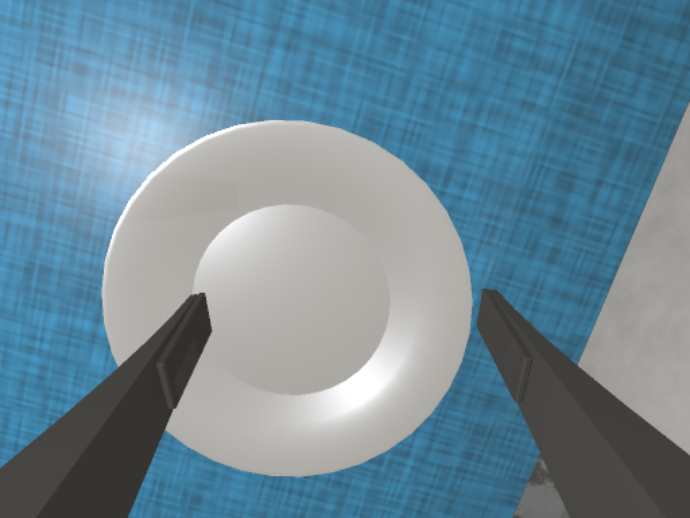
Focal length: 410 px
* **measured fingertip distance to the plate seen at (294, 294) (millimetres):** 119
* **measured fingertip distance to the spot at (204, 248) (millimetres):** 144
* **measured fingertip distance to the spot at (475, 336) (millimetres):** 157
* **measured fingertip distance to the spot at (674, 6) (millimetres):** 275
